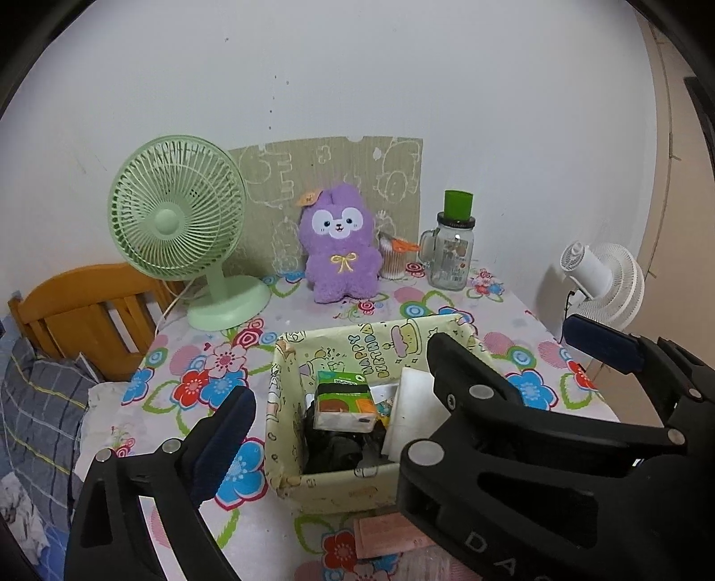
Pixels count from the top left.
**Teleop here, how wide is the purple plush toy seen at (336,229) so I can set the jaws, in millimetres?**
121 mm

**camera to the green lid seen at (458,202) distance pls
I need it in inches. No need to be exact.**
17 in

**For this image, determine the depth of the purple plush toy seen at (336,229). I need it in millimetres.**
460 mm

